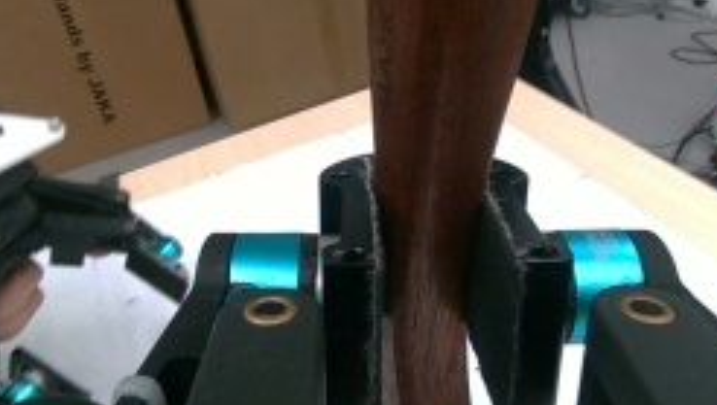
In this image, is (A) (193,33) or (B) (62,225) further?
(A) (193,33)

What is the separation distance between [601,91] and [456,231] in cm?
201.0

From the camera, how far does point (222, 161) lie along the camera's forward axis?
0.635m

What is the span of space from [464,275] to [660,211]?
1.405 feet

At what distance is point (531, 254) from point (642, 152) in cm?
52.5

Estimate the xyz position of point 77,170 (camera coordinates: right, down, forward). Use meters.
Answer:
(-0.867, -0.100, 1.940)

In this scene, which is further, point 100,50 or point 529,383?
point 100,50

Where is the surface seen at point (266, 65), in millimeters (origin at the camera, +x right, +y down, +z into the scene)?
(-286, -428, 1962)

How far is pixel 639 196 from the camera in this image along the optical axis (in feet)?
1.610

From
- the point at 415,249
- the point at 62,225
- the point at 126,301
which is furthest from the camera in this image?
the point at 126,301

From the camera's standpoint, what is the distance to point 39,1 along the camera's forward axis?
1680mm

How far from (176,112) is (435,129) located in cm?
203.1

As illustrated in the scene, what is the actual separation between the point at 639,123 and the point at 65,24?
5.334 ft

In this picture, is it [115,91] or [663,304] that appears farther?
[115,91]

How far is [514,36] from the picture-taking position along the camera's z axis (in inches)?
3.04

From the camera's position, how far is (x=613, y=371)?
0.214 feet

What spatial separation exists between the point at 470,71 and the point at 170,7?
1939 mm

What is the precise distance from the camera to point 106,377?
0.414 m

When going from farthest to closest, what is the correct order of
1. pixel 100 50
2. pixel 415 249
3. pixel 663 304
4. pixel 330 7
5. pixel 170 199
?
pixel 330 7
pixel 100 50
pixel 170 199
pixel 415 249
pixel 663 304

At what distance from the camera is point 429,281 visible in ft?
0.305

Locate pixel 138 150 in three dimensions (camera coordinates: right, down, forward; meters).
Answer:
(-0.698, -0.167, 1.999)

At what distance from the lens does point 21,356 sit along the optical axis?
0.290 meters

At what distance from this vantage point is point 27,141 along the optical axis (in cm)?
30.7
